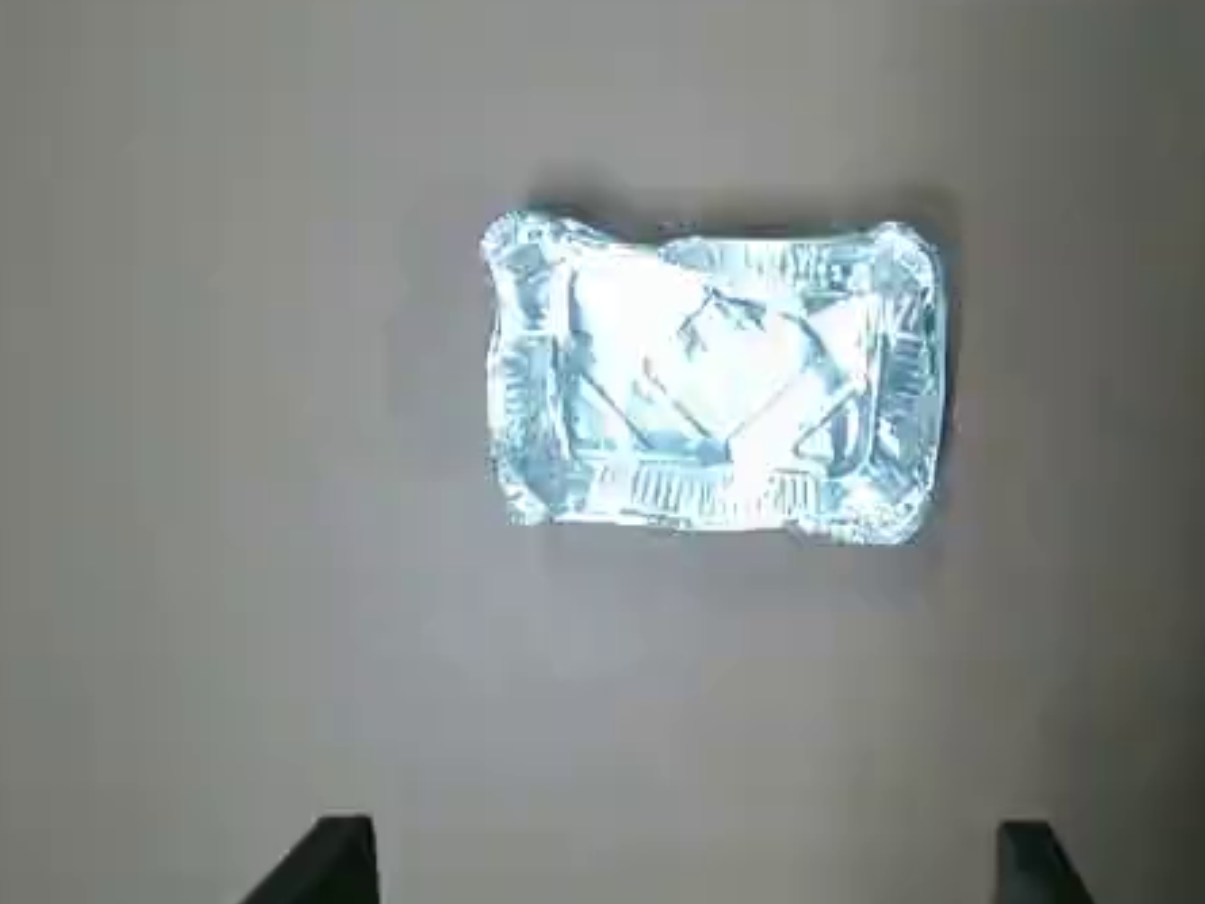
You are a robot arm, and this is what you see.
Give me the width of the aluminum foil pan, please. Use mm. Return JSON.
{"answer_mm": 146}
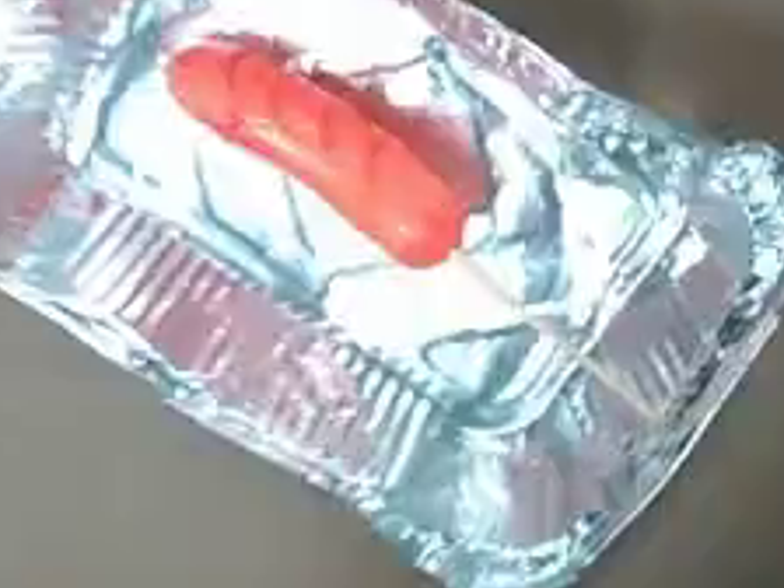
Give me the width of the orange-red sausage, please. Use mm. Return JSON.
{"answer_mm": 28}
